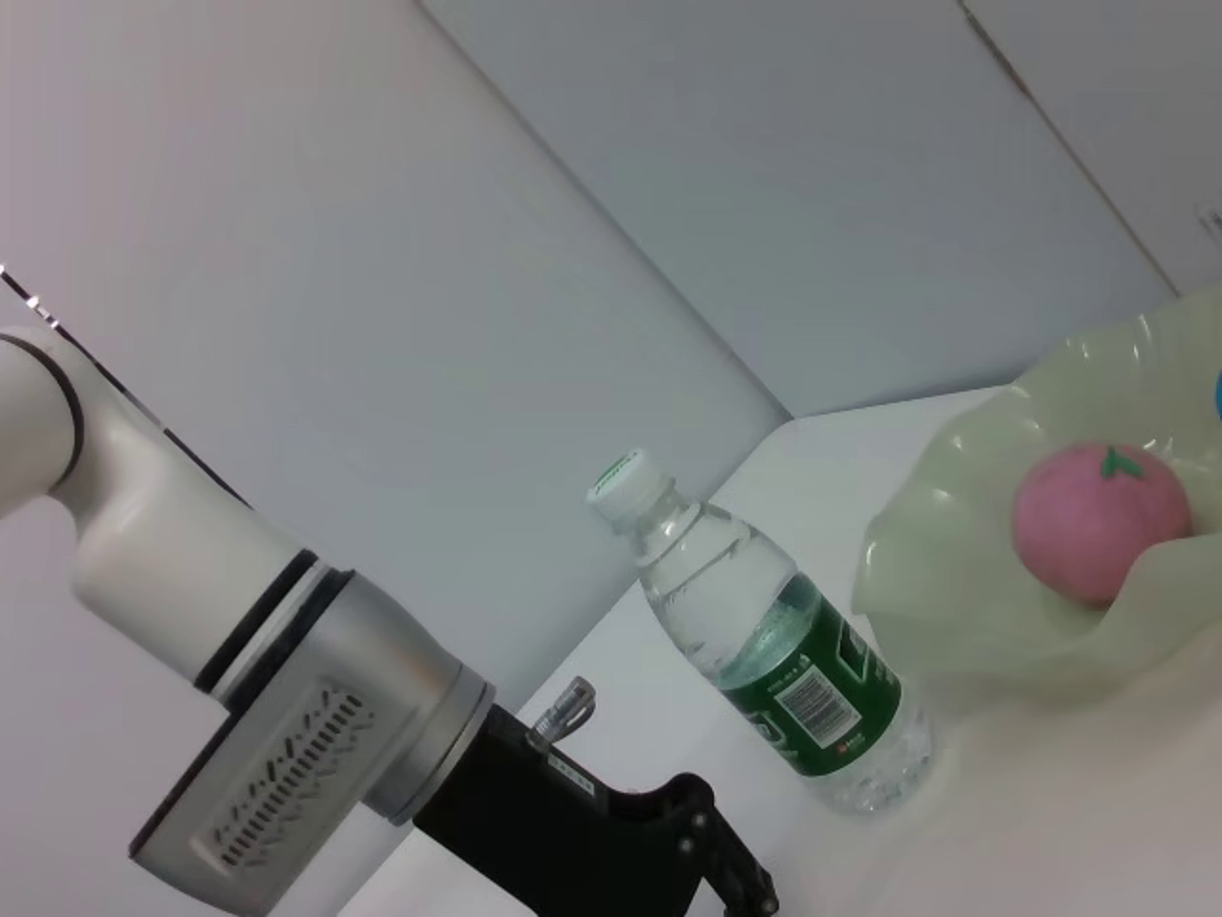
the fruit plate depth (from camera) ... 524 mm
Euclidean distance the bottle near column 728, row 593 to the fruit plate near column 944, row 591 ... 124 mm
the bottle real width ... 56 mm
the bottle longest dimension ... 180 mm
